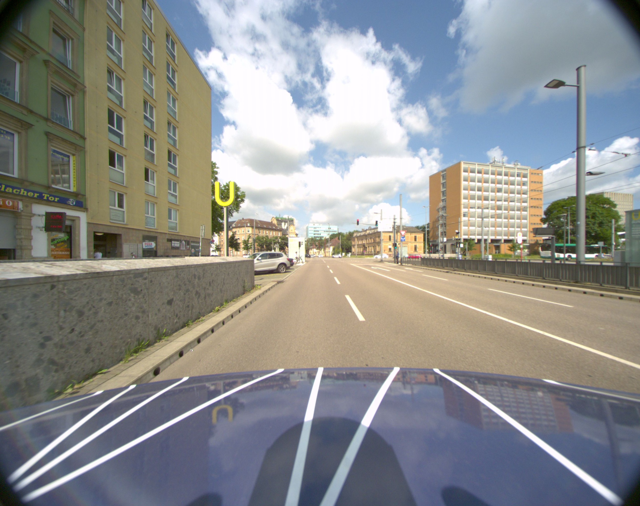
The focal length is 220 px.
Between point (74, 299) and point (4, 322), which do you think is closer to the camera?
point (4, 322)

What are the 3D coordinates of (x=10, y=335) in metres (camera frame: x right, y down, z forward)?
(-2.73, 0.70, 1.97)

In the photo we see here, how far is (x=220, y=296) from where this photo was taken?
6138 millimetres

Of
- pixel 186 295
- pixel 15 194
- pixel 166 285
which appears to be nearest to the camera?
pixel 166 285

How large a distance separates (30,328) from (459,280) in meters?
15.2

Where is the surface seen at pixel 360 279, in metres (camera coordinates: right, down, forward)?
(2.29, 1.40, 13.04)

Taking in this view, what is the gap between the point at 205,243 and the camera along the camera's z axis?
27.5 m

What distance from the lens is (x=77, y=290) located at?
2.51 m

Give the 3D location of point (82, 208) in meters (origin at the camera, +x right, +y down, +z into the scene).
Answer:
(-14.00, -2.75, 13.17)

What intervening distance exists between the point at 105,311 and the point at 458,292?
33.1 ft

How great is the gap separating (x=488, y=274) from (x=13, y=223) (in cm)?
2519

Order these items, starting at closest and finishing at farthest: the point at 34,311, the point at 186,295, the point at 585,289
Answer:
the point at 34,311 → the point at 186,295 → the point at 585,289

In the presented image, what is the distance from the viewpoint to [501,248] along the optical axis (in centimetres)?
7907

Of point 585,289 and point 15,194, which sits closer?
point 585,289

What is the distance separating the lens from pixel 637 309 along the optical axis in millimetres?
6613

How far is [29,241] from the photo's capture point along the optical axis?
35.1 feet

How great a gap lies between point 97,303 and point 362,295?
23.5 feet

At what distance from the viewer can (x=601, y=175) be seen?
915 cm

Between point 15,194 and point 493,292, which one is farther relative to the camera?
point 15,194

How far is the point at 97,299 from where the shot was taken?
8.98 ft

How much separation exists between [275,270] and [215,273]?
1061 cm

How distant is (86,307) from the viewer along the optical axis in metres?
2.62

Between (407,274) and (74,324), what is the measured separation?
1623 cm
